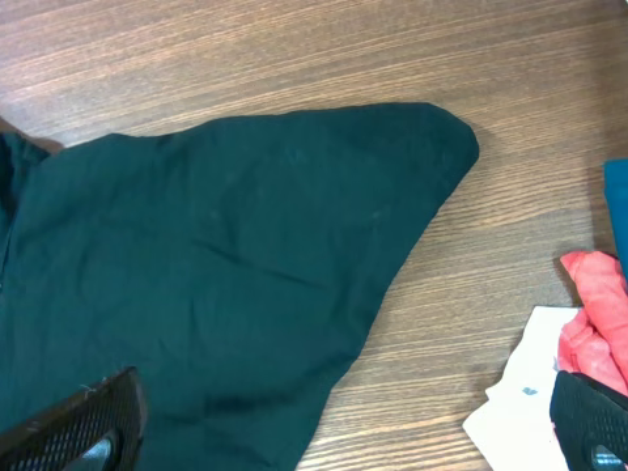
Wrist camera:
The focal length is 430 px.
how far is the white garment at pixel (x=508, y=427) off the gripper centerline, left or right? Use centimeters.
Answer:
9.7 centimeters to the right
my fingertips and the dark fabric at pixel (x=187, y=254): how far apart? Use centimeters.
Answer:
26.3 centimeters
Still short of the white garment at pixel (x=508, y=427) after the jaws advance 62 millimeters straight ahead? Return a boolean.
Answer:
True
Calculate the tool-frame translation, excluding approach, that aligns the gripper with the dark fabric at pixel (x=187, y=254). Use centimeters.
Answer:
13.1 centimeters to the left, 7.7 centimeters down
